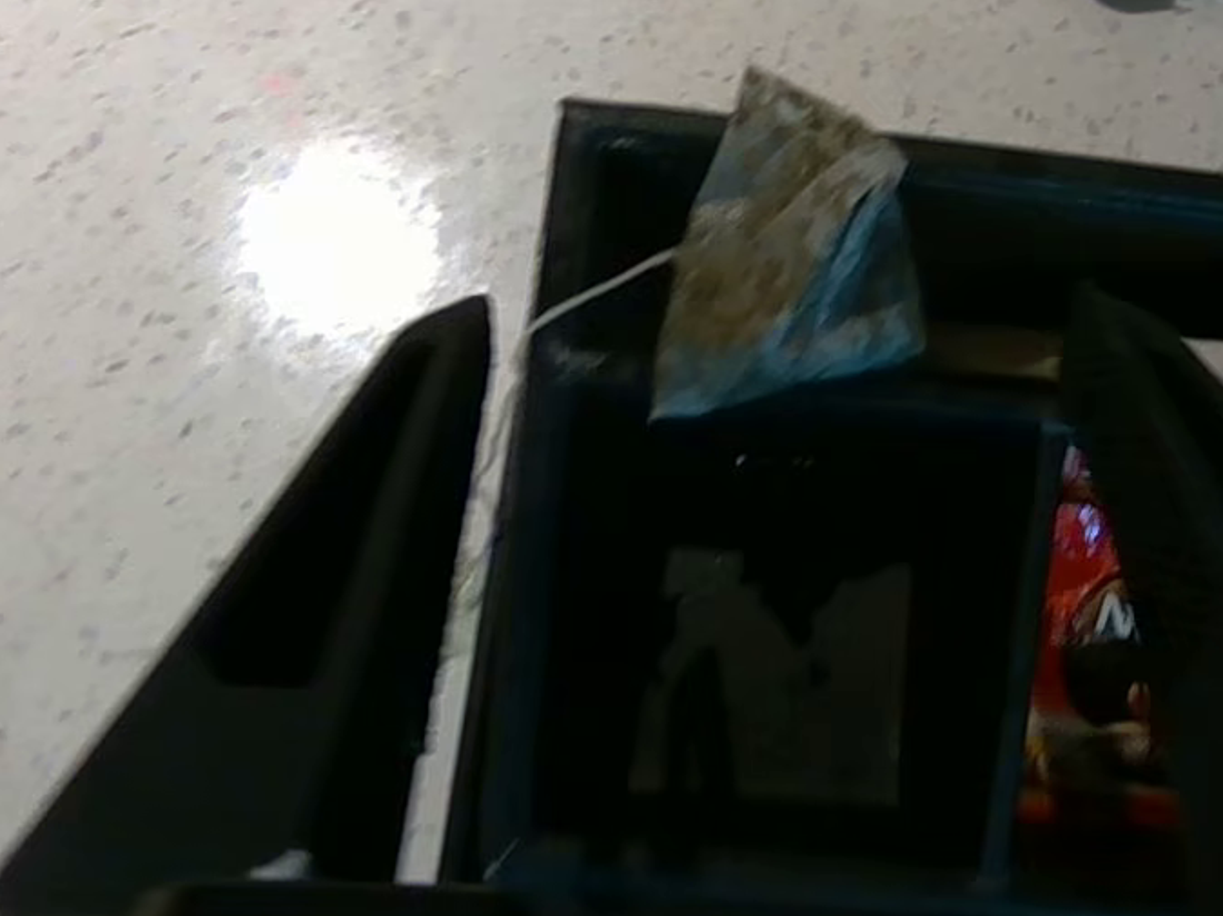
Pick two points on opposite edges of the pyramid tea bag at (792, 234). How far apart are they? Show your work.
True size ≈ 3.3 cm
Endpoints: (675, 247), (908, 223)
Size in the image = √((908 - 675)² + (247 - 223)²) = 234 px
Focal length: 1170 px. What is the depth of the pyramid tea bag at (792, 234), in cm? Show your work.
Depth = focal length · true size / size in the image = 1170 · 3.3 / 234 = 16.5 cm
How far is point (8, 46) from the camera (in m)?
0.263
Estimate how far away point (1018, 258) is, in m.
0.189
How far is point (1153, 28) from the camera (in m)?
0.286
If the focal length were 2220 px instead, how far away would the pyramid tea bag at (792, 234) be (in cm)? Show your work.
Depth = focal length · true size / size in the image = 2220 · 3.3 / 234 = 31.3 cm
